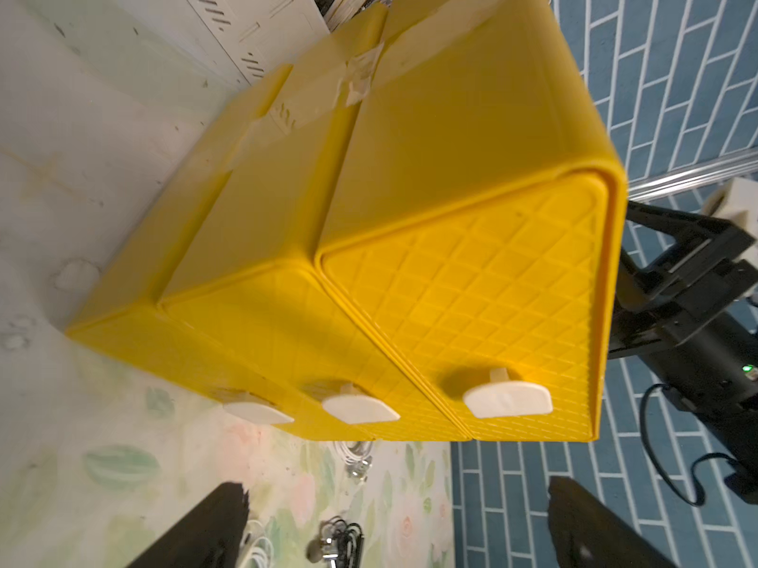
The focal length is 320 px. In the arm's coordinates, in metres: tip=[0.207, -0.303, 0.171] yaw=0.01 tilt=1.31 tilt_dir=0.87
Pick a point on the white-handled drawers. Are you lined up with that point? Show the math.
White-handled drawers: pixel (442, 305)
Where the gripper would land if lowered vertically: (82, 466)
Gap right in the image: about -0.012 m (measured in the arm's xy plane; from this camera angle, the point appears right of the landing spot)
Gap up in the image: about 0.047 m
Image right, in the arm's axes = (cos(yaw), sin(yaw)) = (cos(0.01), sin(0.01)) = (1.000, 0.010)
Image up, in the arm's axes = (-sin(yaw), cos(yaw)) = (-0.010, 1.000)
Move = gap right * image right + gap up * image up = -0.012 * (1.000, 0.010) + 0.047 * (-0.010, 1.000) = (-0.012, 0.047) m
New position = tip + move = (0.207, -0.303) + (-0.012, 0.047) = (0.195, -0.256) m
Length of the move = sqrt((-0.012)^2 + 0.047^2) = 0.049 m
Lined up (within 0.02 m)? 0.049 >= 0.02, so no
